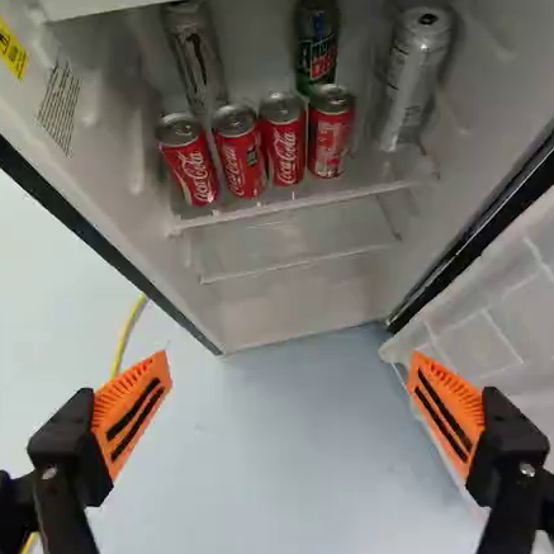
### For a two-finger grasp, how wide is the tall silver can at x=415, y=79, in metres? Roughly is fine.
0.06 m

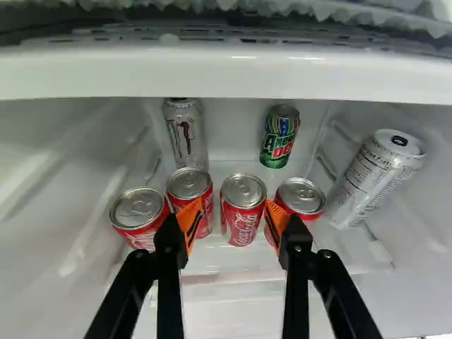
### For a two-finger grasp, how wide is the green can at x=280, y=138, in metres? Roughly is fine.
0.06 m

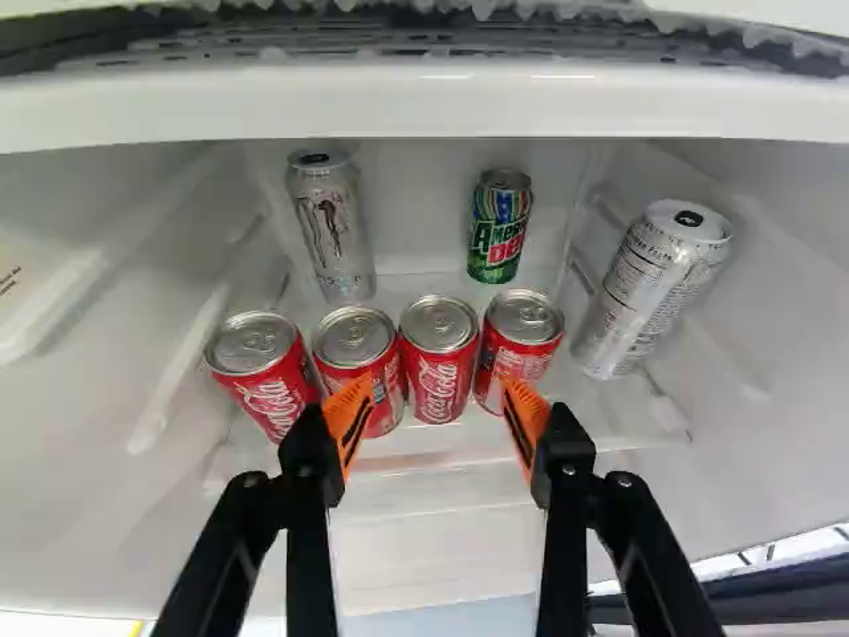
### For a two-finger grasp, how wide is the red can at x=438, y=356, in metres? Roughly is fine.
0.05 m

